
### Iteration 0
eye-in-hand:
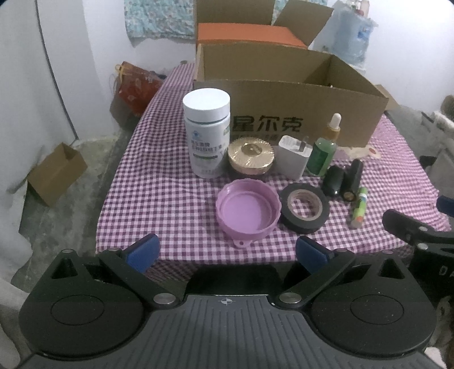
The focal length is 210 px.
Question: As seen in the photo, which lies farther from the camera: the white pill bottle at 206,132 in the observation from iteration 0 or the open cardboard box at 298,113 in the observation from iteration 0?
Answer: open cardboard box


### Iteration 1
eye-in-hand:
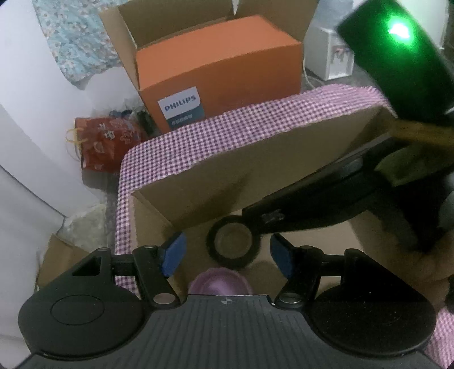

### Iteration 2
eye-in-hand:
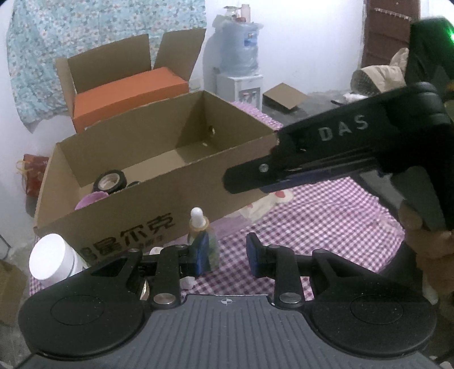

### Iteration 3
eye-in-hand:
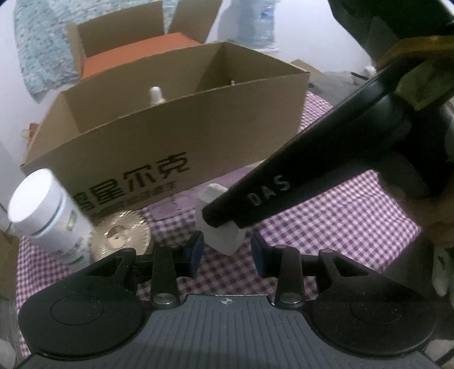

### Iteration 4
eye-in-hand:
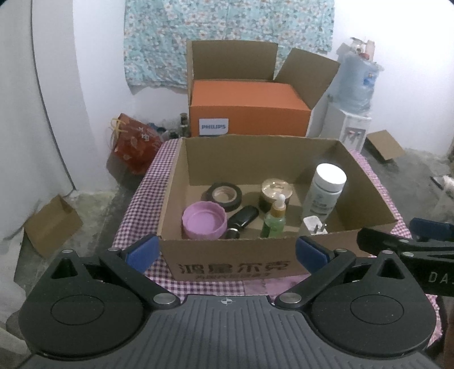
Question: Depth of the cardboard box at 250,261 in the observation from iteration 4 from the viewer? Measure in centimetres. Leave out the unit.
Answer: 23.4

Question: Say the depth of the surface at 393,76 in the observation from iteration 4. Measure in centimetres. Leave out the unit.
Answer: 115.4

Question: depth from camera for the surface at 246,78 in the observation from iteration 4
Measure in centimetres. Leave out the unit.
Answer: 94.3

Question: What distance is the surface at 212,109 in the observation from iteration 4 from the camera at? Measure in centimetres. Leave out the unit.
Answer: 63.8

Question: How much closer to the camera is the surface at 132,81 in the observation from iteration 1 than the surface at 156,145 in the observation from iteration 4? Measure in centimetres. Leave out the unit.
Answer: 64.4

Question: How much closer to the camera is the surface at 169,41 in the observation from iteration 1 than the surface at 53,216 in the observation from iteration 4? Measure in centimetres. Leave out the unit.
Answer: 35.5

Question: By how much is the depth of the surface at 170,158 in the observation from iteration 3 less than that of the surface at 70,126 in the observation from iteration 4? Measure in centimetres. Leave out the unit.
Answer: 59.0

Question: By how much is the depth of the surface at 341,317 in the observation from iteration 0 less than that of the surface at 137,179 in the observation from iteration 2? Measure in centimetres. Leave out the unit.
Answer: 30.8

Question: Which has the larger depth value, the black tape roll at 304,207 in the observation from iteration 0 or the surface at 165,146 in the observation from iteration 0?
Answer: surface at 165,146 in the observation from iteration 0

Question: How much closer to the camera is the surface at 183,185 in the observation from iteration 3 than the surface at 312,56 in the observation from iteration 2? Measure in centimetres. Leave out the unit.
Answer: 152.2

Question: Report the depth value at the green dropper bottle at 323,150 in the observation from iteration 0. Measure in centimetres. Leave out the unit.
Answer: 24.9

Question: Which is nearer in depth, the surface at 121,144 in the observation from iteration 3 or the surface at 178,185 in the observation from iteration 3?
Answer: surface at 121,144 in the observation from iteration 3

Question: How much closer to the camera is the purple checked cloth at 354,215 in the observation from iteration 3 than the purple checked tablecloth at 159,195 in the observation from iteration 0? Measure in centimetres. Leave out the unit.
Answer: 5.5

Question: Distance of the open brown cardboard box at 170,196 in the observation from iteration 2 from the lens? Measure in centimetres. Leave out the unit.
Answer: 21.7

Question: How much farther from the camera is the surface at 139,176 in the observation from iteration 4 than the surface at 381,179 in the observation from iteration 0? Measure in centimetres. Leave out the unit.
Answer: 87.5

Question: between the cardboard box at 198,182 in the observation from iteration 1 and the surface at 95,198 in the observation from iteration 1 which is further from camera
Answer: surface at 95,198 in the observation from iteration 1

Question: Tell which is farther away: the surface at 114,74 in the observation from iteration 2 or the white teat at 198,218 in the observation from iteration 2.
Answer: surface at 114,74 in the observation from iteration 2

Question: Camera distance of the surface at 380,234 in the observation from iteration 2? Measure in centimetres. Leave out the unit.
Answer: 25.2

